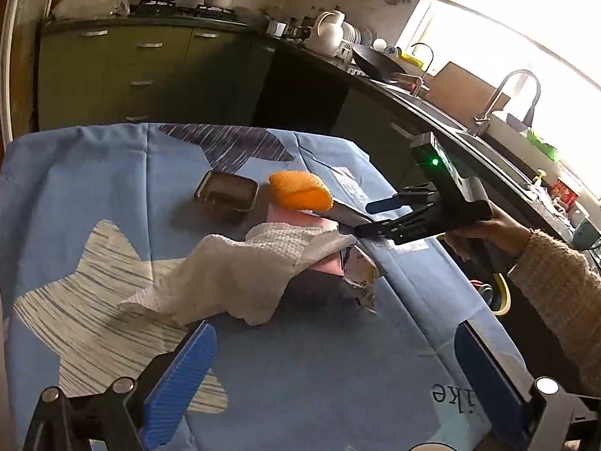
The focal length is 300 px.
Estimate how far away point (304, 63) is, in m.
1.239
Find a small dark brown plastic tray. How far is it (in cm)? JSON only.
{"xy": [228, 197], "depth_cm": 36.2}
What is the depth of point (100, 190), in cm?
27.7
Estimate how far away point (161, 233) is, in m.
0.280
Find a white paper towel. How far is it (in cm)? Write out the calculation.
Pixel: (241, 280)
Edge pixels: (210, 235), (272, 315)
Size in pixels = √((272 - 210)² + (315 - 235)²) = 101 px
Physical size ≈ 9.0 cm
Distance = focal length × physical size / size in pixels = 300 × 9.0 / 101 = 26.7 cm
